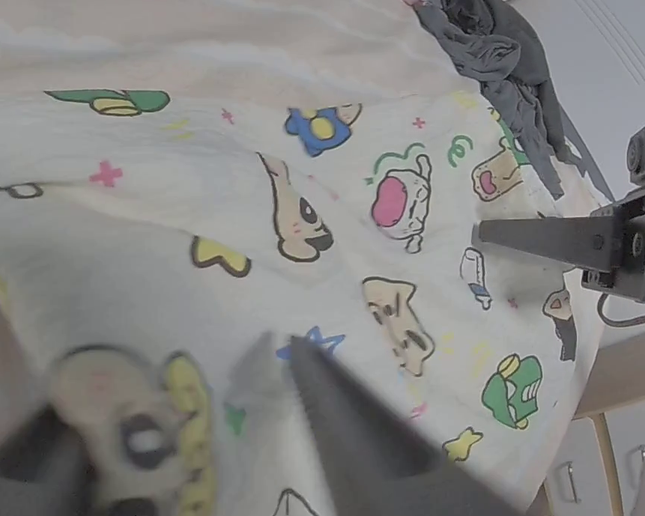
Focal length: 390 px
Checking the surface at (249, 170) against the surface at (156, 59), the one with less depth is the surface at (249, 170).
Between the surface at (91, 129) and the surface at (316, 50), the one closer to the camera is the surface at (91, 129).
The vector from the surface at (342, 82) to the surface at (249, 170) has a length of eighteen centimetres.
